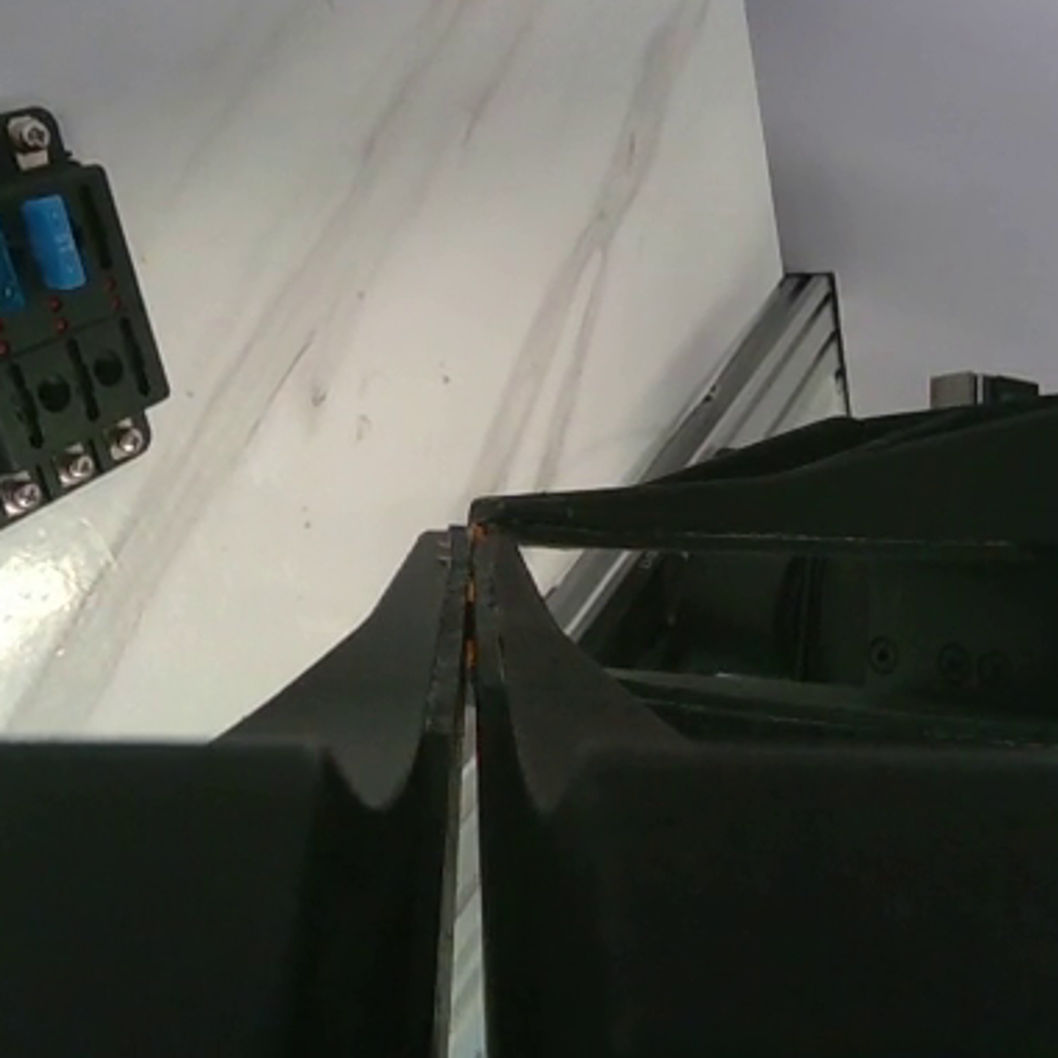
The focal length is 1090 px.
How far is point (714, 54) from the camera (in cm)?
57.4
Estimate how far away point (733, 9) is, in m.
0.60
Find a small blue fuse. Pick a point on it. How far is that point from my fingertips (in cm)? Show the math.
Where the fingertips would meet: at (424, 542), depth: about 15.0 cm
Small blue fuse: at (45, 212), depth: about 22.0 cm
Ahead = object depth - fingertip depth = 22.0 - 15.0 = 7.0 cm
Right of the fingertips: about -8.0 cm
Down from the fingertips: about -5.8 cm
Straight-line distance = sqrt(ahead^2 + right^2 + down^2) = sqrt(7.0^2 + (-8.0)^2 + (-5.8)^2) = 12.1 cm
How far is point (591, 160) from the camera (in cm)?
46.7
